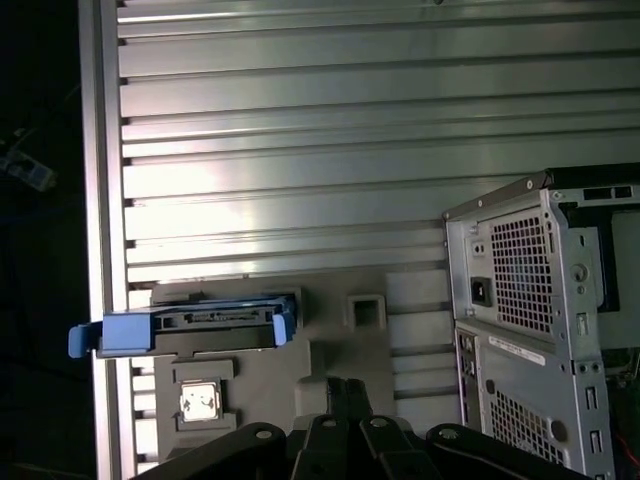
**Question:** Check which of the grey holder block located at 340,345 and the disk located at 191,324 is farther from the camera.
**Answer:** grey holder block

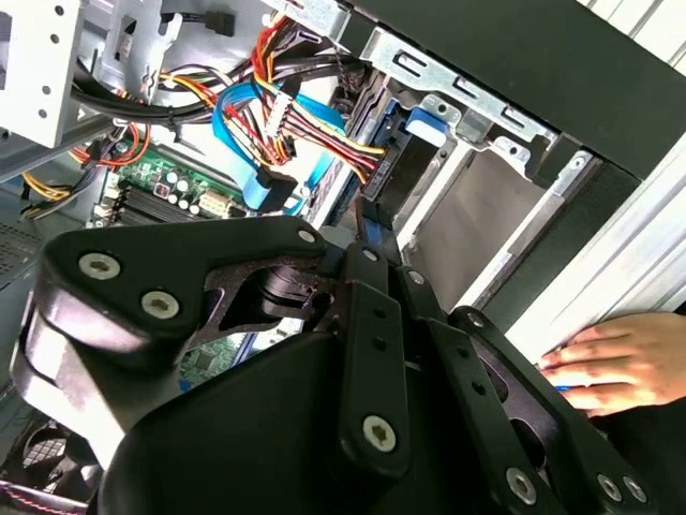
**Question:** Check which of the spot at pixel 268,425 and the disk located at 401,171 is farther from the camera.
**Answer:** disk located at 401,171

